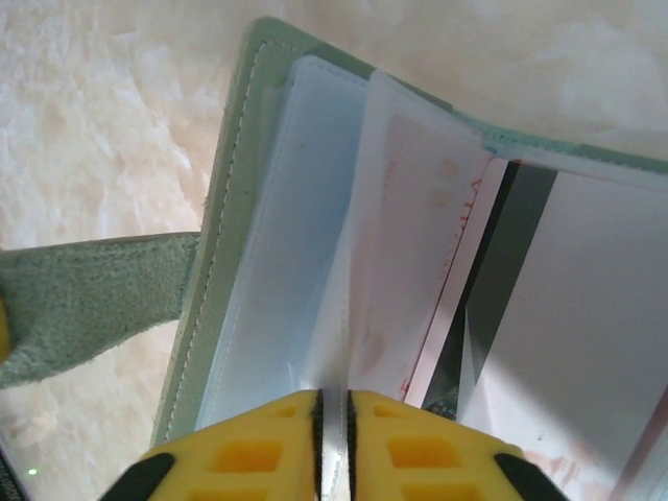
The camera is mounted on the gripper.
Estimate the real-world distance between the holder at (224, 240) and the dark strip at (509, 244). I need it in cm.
8

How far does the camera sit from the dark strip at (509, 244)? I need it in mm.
112

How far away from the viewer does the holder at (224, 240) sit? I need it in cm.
8

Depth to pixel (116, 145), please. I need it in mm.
227

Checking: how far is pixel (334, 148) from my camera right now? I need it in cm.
8

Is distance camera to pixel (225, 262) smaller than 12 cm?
yep

